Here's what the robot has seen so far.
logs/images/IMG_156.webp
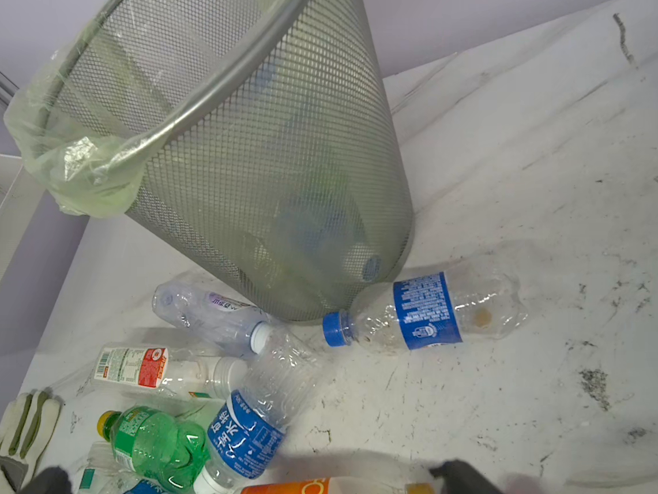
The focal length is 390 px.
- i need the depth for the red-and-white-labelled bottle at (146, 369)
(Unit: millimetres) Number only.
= 400
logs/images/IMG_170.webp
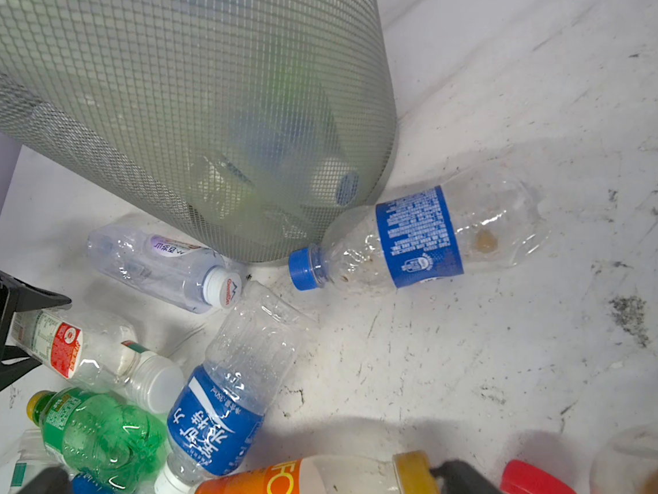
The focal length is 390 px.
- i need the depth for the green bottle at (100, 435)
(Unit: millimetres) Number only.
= 280
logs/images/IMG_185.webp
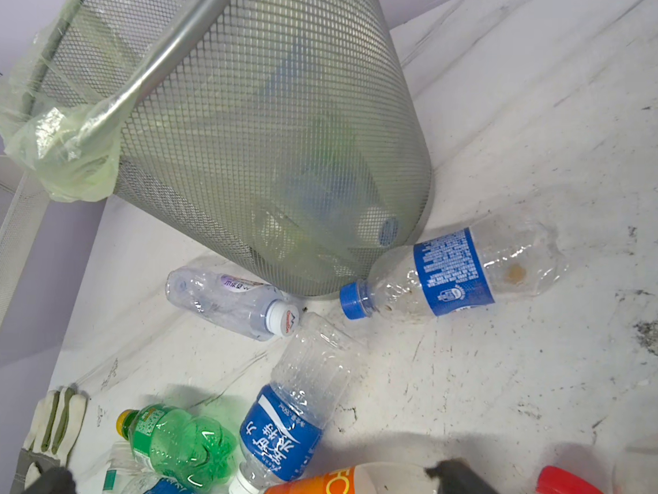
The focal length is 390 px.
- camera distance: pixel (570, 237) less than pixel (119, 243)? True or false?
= True
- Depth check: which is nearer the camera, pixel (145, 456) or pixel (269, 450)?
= pixel (269, 450)
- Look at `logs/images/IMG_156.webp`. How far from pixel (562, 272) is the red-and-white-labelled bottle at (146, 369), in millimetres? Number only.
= 407
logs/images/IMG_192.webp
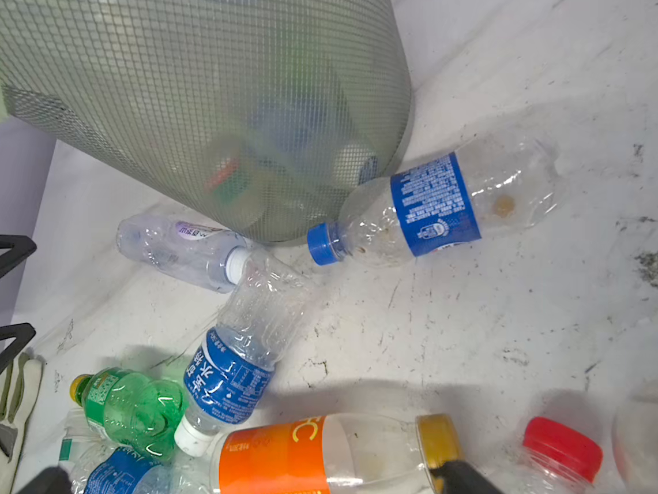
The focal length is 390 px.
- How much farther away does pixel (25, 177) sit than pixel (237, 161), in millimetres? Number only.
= 370
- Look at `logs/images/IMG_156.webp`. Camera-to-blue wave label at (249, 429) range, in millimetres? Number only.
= 328
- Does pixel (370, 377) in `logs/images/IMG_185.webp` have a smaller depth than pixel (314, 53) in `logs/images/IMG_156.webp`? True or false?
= False
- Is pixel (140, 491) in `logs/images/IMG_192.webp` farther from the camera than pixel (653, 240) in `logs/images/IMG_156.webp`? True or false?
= False
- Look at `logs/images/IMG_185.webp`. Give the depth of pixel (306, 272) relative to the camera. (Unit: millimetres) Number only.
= 351
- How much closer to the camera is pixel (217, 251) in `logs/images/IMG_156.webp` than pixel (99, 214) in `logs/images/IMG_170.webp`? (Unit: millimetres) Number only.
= 179
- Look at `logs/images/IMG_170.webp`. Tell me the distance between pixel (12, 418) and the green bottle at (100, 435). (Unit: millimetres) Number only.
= 227
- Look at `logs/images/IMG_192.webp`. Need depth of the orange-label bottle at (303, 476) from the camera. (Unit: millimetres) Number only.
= 232
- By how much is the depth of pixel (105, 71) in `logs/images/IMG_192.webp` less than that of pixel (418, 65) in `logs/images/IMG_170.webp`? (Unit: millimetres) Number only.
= 221
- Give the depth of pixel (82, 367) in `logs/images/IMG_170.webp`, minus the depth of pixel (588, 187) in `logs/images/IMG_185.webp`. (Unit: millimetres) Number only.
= -55
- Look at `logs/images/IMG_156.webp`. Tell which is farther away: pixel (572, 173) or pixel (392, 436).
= pixel (572, 173)
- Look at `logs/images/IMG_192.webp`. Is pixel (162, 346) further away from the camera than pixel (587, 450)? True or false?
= True
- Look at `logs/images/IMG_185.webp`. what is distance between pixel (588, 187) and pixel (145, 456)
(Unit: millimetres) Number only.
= 448
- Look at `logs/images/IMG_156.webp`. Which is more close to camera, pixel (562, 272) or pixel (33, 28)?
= pixel (562, 272)
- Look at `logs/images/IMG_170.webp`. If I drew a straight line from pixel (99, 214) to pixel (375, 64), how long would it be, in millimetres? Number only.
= 387
